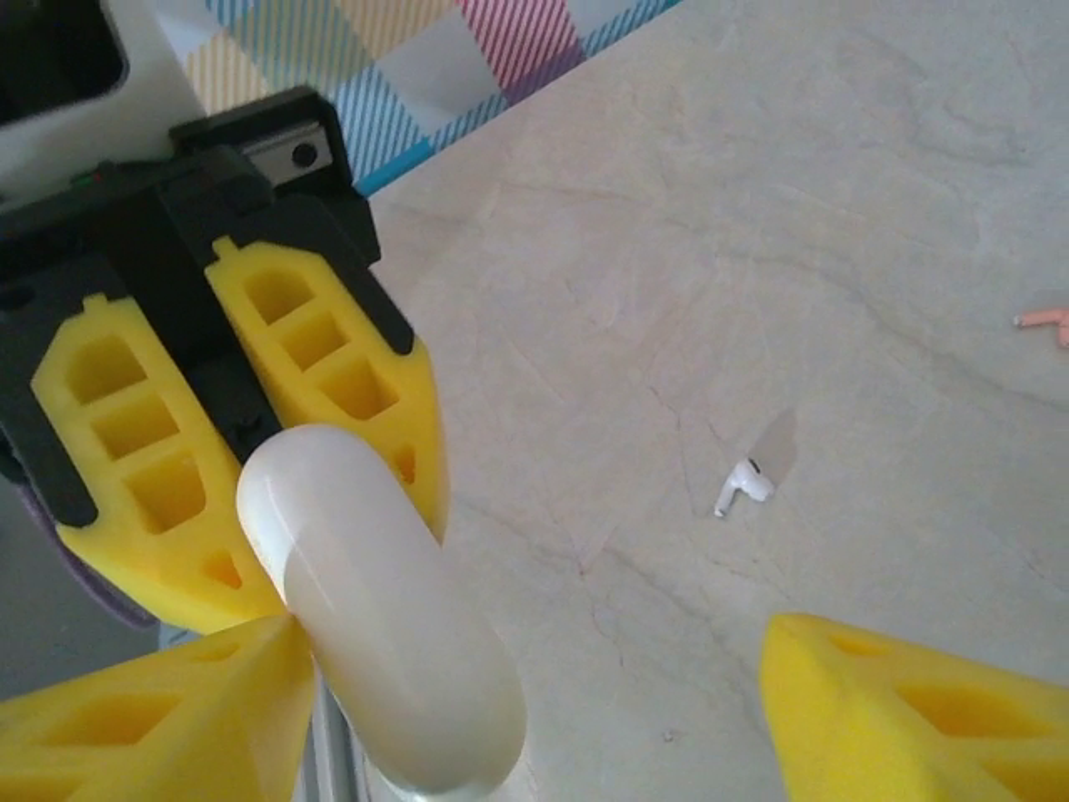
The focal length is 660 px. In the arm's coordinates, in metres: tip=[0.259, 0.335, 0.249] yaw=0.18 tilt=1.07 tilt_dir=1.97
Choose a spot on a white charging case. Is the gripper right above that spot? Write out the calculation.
White charging case: pixel (376, 619)
Going straight down, the gripper lands at: (537, 650)
Error right in the picture ≈ -0.015 m
Error up in the picture ≈ 0.002 m
Picture right, in the arm's axes = (cos(yaw), sin(yaw)) = (cos(0.18), sin(0.18)) = (0.984, 0.179)
Picture up, in the arm's axes = (-sin(yaw), cos(yaw)) = (-0.179, 0.984)
Move = error right × picture right + error up × picture up = -0.015 × (0.984, 0.179) + 0.002 × (-0.179, 0.984) = (-0.015, -0.001) m
Target = tip + move = (0.259, 0.335) + (-0.015, -0.001) = (0.244, 0.334) m
Length of the move = √((-0.015)² + (-0.001)²) = 0.015 m
Lined up (within 0.02 m)? 0.015 < 0.02, so yes
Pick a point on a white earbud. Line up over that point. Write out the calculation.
White earbud: pixel (747, 487)
Going straight down, the gripper lands at: (537, 650)
Error right in the picture ≈ 0.025 m
Error up in the picture ≈ 0.119 m
Picture right, in the arm's axes = (cos(yaw), sin(yaw)) = (cos(0.18), sin(0.18)) = (0.984, 0.179)
Picture up, in the arm's axes = (-sin(yaw), cos(yaw)) = (-0.179, 0.984)
Move = error right × picture right + error up × picture up = 0.025 × (0.984, 0.179) + 0.119 × (-0.179, 0.984) = (0.003, 0.122) m
Target = tip + move = (0.259, 0.335) + (0.003, 0.122) = (0.262, 0.457) m
Length of the move = √(0.003² + 0.122²) = 0.122 m
Lined up already (within 0.02 m)? 0.122 ≥ 0.02, so no
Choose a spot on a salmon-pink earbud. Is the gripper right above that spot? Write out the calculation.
Salmon-pink earbud: pixel (1044, 318)
Going straight down, the gripper lands at: (537, 650)
Error right in the picture ≈ 0.174 m
Error up in the picture ≈ 0.180 m
Picture right, in the arm's axes = (cos(yaw), sin(yaw)) = (cos(0.18), sin(0.18)) = (0.984, 0.179)
Picture up, in the arm's axes = (-sin(yaw), cos(yaw)) = (-0.179, 0.984)
Move = error right × picture right + error up × picture up = 0.174 × (0.984, 0.179) + 0.180 × (-0.179, 0.984) = (0.139, 0.208) m
Target = tip + move = (0.259, 0.335) + (0.139, 0.208) = (0.398, 0.543) m
Length of the move = √(0.139² + 0.208²) = 0.250 m
Lined up (within 0.02 m)? 0.250 ≥ 0.02, so no
